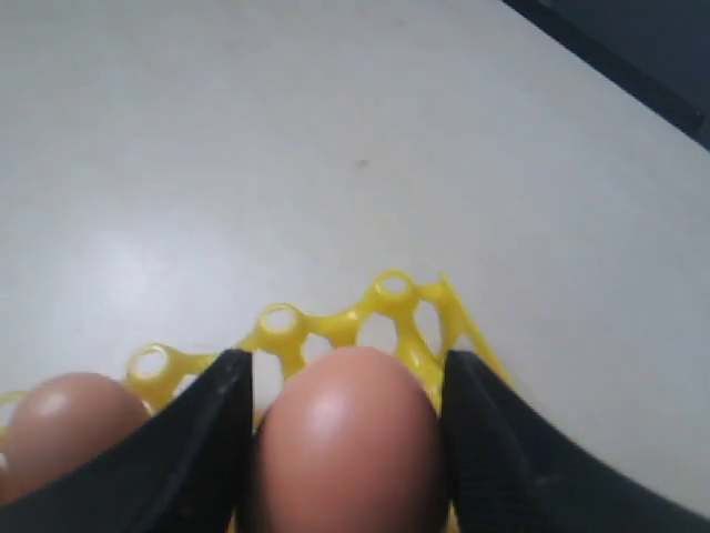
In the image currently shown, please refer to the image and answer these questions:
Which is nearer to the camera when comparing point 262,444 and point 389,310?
point 262,444

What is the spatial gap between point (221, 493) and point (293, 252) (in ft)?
0.648

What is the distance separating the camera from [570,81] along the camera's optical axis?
0.384 meters

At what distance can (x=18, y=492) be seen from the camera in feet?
0.544

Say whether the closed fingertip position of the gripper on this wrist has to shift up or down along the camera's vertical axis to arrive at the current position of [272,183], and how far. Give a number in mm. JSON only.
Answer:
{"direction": "up", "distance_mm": 67}

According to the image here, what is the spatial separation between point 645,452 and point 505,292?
0.291ft

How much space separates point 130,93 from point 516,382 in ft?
1.003

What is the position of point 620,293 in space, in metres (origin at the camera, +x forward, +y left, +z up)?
(0.272, -0.132, -0.025)

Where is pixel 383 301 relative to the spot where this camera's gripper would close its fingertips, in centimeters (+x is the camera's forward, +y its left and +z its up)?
(9.5, -1.2, 0.9)

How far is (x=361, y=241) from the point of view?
0.962ft

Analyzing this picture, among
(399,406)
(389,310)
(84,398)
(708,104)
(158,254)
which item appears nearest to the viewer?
(399,406)

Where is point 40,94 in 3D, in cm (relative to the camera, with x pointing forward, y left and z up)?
(37.2, 21.1, 10.0)

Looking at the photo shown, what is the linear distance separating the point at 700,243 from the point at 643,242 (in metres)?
0.030

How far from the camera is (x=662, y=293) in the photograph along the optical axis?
0.893 ft

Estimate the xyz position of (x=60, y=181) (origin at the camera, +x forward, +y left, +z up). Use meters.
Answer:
(0.321, 0.171, 0.036)

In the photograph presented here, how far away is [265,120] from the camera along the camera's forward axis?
0.357 metres

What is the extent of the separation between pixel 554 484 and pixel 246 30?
41.8 cm

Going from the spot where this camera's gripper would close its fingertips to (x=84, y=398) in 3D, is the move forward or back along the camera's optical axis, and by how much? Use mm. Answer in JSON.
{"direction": "forward", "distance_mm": 47}

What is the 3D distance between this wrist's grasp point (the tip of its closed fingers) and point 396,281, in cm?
10.2

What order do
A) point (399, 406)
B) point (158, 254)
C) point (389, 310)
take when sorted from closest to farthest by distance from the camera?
point (399, 406) → point (389, 310) → point (158, 254)

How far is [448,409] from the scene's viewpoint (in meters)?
0.112

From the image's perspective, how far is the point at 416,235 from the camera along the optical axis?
296 millimetres

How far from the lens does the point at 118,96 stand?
0.372 m

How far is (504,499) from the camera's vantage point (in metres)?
0.082

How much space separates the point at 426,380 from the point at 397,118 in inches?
8.21

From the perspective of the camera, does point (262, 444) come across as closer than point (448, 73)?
Yes

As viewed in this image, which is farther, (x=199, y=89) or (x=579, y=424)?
(x=199, y=89)
